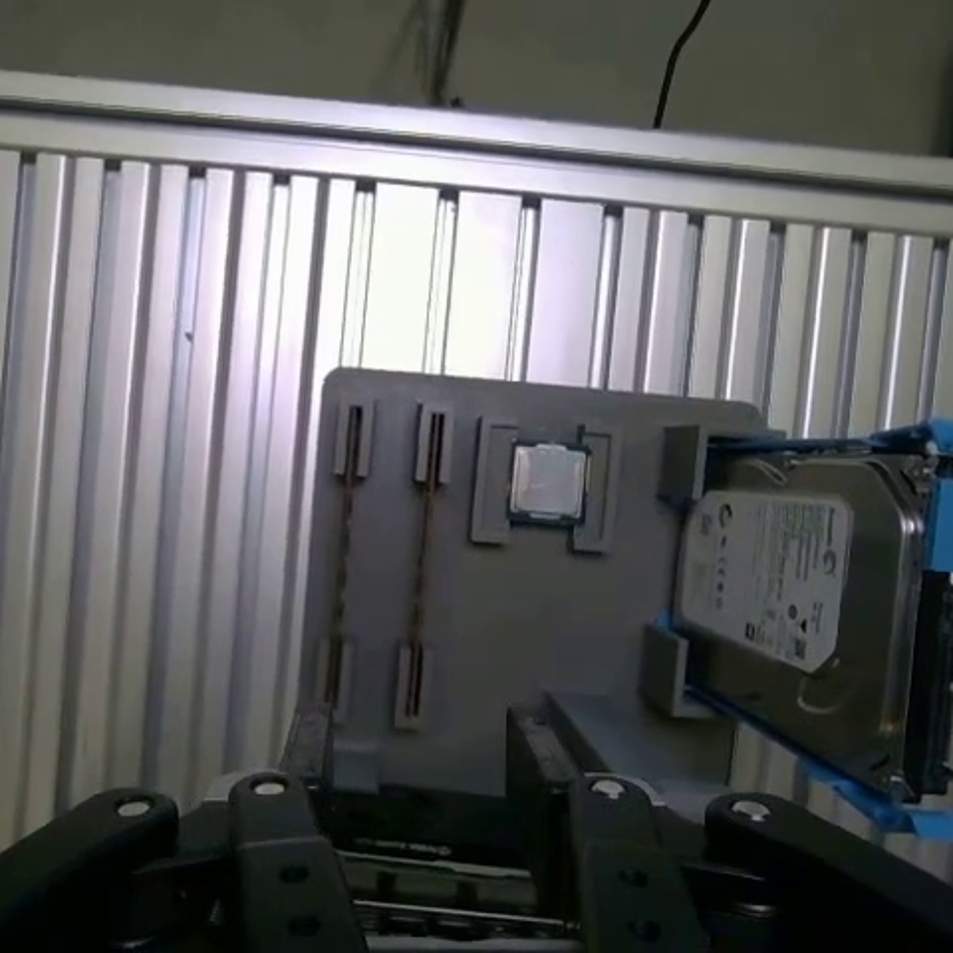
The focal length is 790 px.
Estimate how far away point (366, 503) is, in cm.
36.4
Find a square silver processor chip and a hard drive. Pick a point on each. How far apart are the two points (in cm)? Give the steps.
Square silver processor chip: pixel (550, 471), depth ~ 35.4 cm
Hard drive: pixel (811, 604), depth ~ 26.3 cm
Gap across the image ~ 8.1 cm
Depth gap = 35.4 - 26.3 = 9.1 cm
Straight-line distance = sqrt(gap across the image**2 + depth gap**2) = sqrt(8.1**2 + 9.1**2) = 12.2 cm
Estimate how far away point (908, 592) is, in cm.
22.3
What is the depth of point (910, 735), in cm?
22.1
